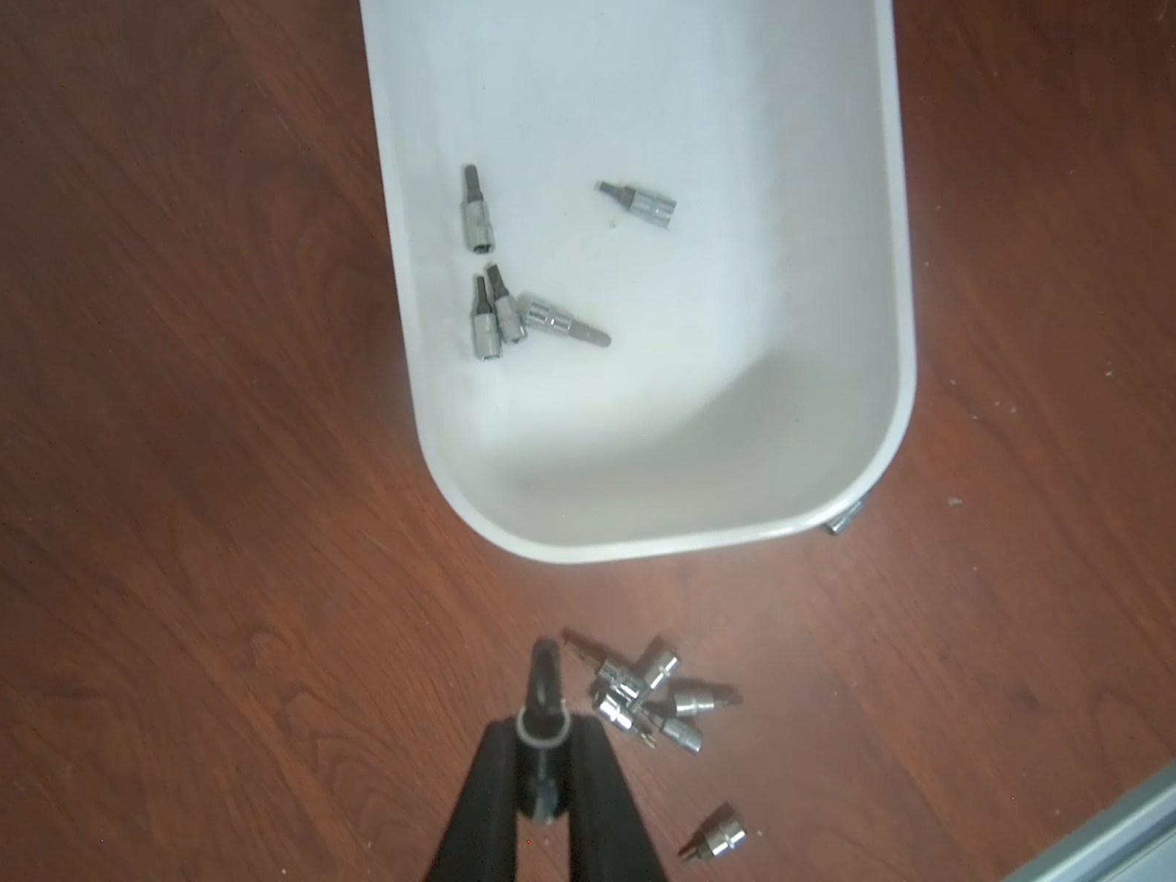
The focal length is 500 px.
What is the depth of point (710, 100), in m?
0.22
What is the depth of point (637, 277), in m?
0.23
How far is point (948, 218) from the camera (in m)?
0.22
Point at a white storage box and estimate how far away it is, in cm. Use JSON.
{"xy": [711, 432], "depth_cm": 22.7}
